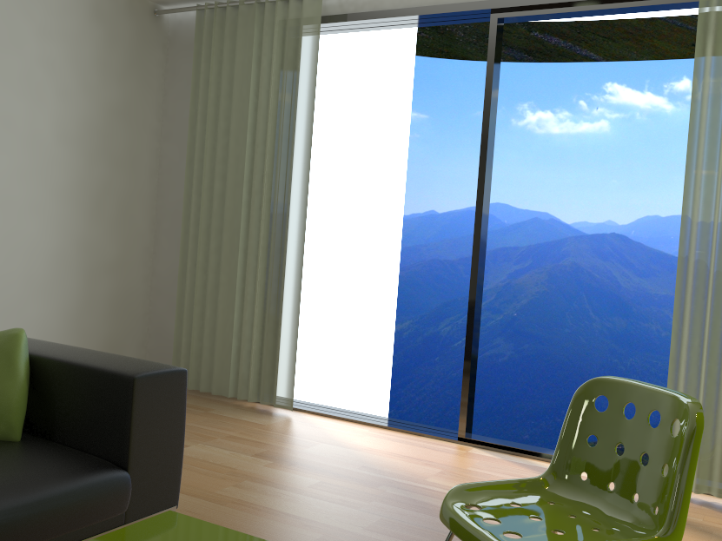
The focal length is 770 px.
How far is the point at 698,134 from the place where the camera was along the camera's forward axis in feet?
12.0

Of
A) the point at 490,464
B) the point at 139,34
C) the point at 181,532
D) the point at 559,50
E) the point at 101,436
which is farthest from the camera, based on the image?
the point at 559,50

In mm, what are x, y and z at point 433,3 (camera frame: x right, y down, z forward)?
(422, -1546, 4434)

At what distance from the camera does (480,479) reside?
144 inches

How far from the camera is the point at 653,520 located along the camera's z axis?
1872mm

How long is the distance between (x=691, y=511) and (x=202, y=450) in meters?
2.29

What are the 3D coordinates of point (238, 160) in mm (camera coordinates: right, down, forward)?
(-790, -712, 4965)

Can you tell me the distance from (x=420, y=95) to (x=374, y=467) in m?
7.48

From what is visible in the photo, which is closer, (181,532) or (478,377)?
(181,532)

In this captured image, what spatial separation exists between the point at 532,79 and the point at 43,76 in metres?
7.18

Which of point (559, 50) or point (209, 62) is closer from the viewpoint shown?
point (209, 62)

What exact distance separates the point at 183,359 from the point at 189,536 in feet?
11.2

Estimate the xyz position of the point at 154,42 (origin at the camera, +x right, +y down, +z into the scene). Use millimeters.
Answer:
(-1436, -1581, 5343)

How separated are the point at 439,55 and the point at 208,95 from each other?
6.00m

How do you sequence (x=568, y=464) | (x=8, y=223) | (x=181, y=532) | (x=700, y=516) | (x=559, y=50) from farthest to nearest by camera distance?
1. (x=559, y=50)
2. (x=8, y=223)
3. (x=700, y=516)
4. (x=568, y=464)
5. (x=181, y=532)

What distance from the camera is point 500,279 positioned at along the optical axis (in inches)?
410

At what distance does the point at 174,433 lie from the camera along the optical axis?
2546 millimetres

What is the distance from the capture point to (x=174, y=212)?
5399 mm

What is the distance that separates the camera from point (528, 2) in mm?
4145

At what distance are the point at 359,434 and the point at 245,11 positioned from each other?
2753 millimetres

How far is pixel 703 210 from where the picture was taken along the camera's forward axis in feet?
11.8

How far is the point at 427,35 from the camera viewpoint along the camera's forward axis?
10377mm

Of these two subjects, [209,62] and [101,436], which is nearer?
[101,436]
